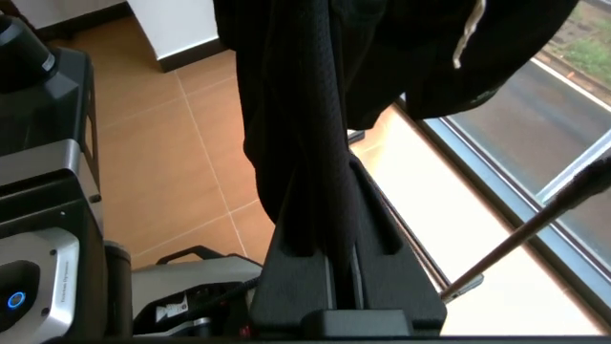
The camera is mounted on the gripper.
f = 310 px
Can you tell if the spot at pixel (x=181, y=105) is closer to the camera than the spot at pixel (x=67, y=130)?
A. Yes
B. No
B. No
please estimate depth for the spot at pixel (x=197, y=298)
A. 931 mm
B. 467 mm
A. 931 mm
Tell which is farther away: the spot at pixel (x=64, y=303) or the spot at pixel (x=176, y=15).
A. the spot at pixel (x=64, y=303)
B. the spot at pixel (x=176, y=15)
B. the spot at pixel (x=176, y=15)
How far away does the spot at pixel (x=146, y=245) sit from the point where this was shot?
A. 312 mm
B. 780 mm
C. 493 mm
D. 1234 mm
D. 1234 mm
Based on this photo, what's the distance between the spot at pixel (x=176, y=15) and the spot at pixel (x=146, y=245)?
A. 1226 mm
B. 2121 mm
A. 1226 mm
